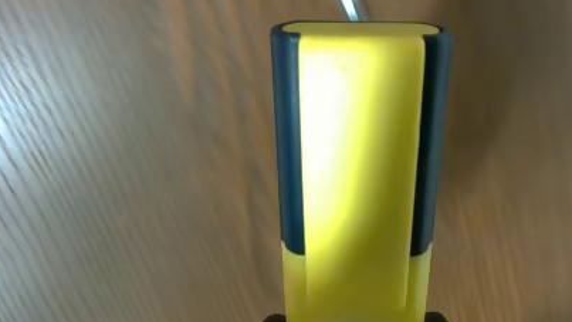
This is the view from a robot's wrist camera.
the spot at pixel (108, 58) camera depth (inches)	8.0
depth at the spot at pixel (101, 91) (inches)	8.1
the spot at pixel (291, 143) range from camera (inches)	2.6
farthest of the spot at pixel (166, 92) and the spot at pixel (486, 196)	spot at pixel (486, 196)
the spot at pixel (163, 233) depth (inches)	8.8
the spot at pixel (442, 271) depth from viewpoint (inches)	9.8
